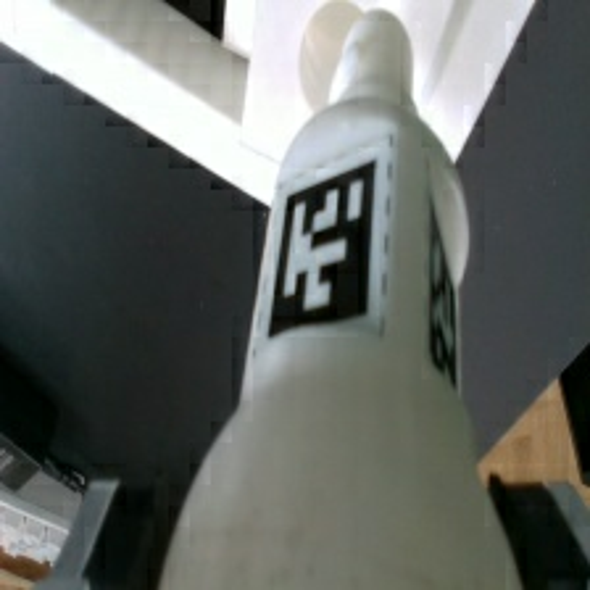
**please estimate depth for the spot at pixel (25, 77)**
In camera coordinates, the spot at pixel (25, 77) has a depth of 8.8 in.

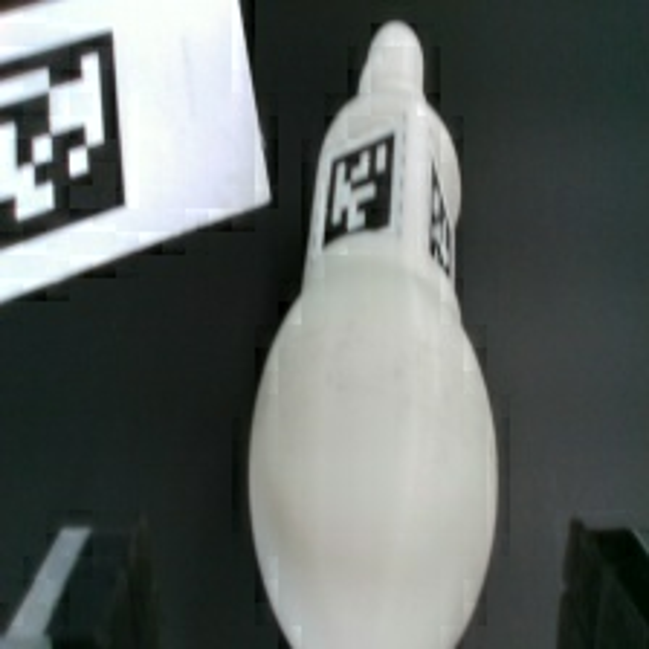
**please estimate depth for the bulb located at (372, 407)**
In camera coordinates, the bulb located at (372, 407) has a depth of 3.6 in.

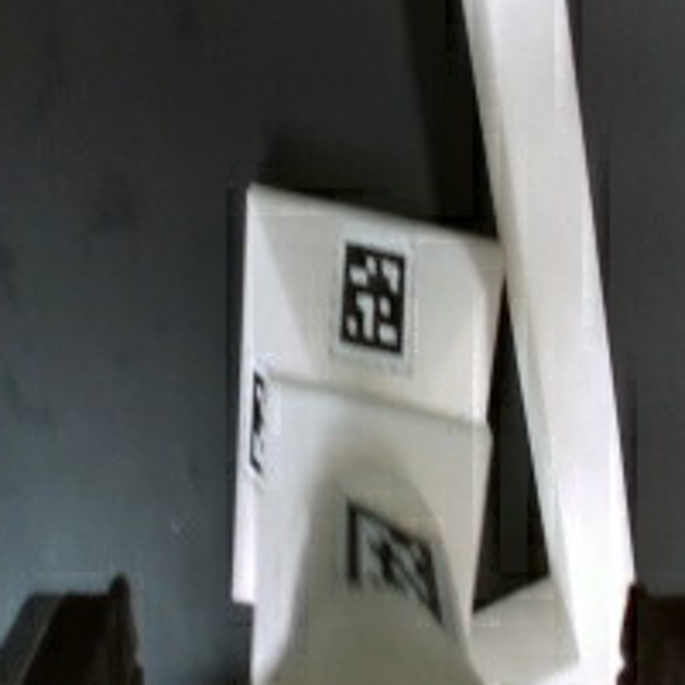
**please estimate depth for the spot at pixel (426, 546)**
In camera coordinates, the spot at pixel (426, 546) has a depth of 4.9 in.

